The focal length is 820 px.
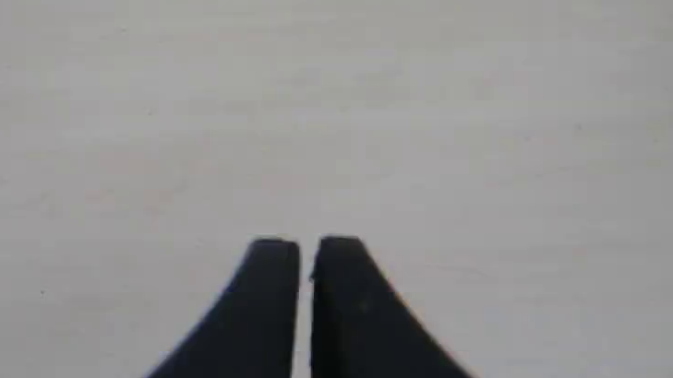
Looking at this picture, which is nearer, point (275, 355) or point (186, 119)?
point (275, 355)

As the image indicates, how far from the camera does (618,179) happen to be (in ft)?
1.430

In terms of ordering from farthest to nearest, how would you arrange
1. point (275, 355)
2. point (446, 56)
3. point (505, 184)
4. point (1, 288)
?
point (446, 56) > point (505, 184) > point (1, 288) > point (275, 355)

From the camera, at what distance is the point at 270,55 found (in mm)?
519

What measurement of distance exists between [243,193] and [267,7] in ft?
0.681

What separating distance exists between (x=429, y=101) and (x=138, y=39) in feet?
0.635

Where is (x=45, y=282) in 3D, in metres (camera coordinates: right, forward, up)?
(-0.125, 0.354, -0.040)

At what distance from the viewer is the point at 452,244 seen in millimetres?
389

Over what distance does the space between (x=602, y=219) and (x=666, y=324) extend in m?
0.066

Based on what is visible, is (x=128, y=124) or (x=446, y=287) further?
(x=128, y=124)

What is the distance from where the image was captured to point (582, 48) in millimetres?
549

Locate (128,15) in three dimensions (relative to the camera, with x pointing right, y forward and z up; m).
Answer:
(-0.142, 0.551, 0.119)

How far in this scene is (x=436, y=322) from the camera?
0.351m

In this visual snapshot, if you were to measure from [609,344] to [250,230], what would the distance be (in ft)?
0.529

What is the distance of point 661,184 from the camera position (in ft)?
1.427

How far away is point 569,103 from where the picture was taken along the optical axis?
19.35 inches

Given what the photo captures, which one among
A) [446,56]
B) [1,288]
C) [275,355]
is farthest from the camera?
[446,56]

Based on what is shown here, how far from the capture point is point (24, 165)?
0.417 metres

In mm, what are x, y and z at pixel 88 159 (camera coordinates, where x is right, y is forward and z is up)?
(-129, 424, 15)

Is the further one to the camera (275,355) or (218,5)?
(218,5)

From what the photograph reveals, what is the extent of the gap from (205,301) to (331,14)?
281 mm

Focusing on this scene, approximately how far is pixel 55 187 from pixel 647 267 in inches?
11.06

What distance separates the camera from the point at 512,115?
18.87 inches
